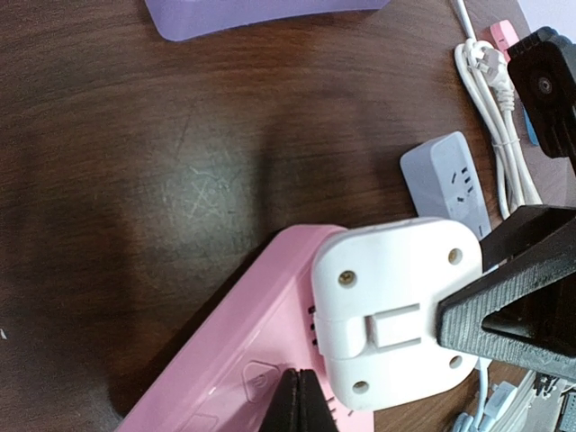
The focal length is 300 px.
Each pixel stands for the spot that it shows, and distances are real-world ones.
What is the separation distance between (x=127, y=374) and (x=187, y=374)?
0.134 ft

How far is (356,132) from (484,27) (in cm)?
28.6

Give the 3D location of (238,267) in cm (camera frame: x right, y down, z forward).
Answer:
(-2.5, 1.8, 12.7)

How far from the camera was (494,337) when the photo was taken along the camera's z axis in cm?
8.0

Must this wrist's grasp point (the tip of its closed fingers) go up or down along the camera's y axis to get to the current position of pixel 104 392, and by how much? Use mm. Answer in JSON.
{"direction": "down", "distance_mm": 18}

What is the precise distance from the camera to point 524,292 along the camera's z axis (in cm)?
7.6

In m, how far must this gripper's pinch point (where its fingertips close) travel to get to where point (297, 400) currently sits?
0.019

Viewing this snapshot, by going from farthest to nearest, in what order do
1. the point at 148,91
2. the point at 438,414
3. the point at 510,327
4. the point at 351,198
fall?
the point at 438,414 → the point at 351,198 → the point at 148,91 → the point at 510,327

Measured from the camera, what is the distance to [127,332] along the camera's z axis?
10.4cm

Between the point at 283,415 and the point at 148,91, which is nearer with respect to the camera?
the point at 283,415

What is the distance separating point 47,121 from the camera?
0.089 metres

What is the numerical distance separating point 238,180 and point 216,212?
0.056 ft

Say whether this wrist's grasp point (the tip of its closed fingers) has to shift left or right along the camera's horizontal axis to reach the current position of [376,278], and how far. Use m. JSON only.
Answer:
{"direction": "right", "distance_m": 0.022}

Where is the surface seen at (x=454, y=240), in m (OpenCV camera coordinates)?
(0.048, 0.005, 0.083)

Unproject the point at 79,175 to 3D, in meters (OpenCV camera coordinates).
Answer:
(-0.085, -0.019, 0.097)

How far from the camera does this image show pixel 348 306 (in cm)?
8.5

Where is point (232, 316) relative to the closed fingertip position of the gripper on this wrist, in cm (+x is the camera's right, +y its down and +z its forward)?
(-2.3, -2.1, 0.7)

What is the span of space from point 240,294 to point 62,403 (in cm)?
9.7

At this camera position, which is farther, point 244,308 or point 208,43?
point 208,43

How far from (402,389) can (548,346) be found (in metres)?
0.057

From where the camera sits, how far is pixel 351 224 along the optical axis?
0.155m

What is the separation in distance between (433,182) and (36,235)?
0.191 meters

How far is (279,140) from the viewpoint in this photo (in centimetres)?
13.7

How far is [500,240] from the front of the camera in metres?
0.108

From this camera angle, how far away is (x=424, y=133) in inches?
7.33

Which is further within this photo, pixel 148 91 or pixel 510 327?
pixel 148 91

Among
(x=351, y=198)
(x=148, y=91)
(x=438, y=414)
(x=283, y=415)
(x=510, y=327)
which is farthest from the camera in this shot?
(x=438, y=414)
